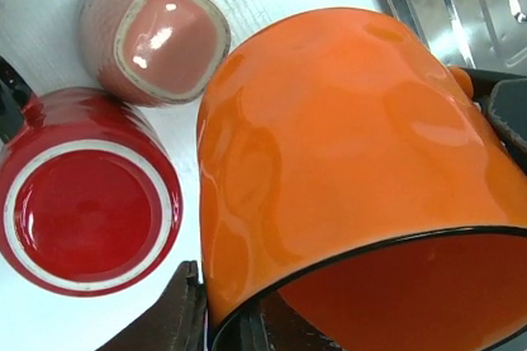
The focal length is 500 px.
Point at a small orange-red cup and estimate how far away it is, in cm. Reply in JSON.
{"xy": [364, 197], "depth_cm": 9.7}
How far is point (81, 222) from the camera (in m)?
0.212
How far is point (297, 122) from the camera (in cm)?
11.2
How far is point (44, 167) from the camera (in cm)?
19.8
